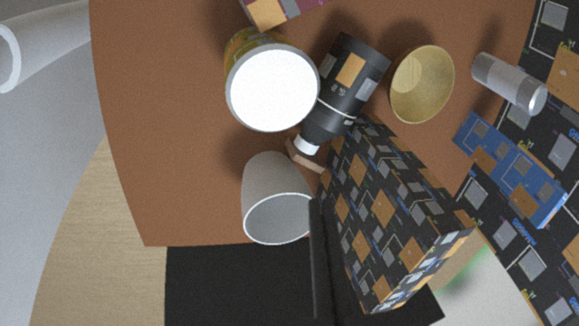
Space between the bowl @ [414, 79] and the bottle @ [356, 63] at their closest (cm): 1.1
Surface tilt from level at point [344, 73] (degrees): 40
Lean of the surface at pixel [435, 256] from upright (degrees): 90
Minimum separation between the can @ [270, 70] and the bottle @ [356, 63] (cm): 2.5
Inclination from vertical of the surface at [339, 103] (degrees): 72
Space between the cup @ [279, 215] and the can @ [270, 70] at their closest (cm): 8.3
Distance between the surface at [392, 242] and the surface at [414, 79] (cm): 23.1
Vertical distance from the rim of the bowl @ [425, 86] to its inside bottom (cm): 4.2
